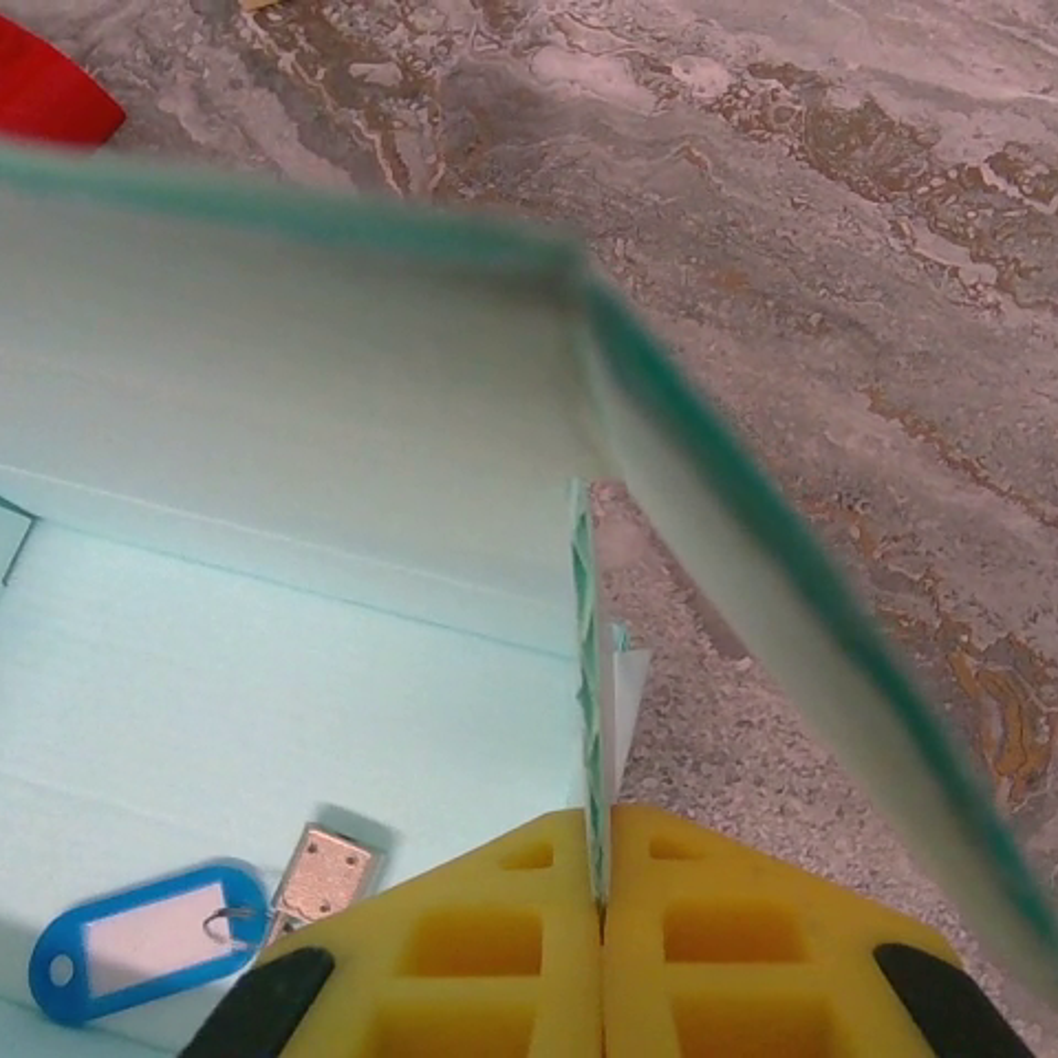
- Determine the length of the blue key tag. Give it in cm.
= 5.2
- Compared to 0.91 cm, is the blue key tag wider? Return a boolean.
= True
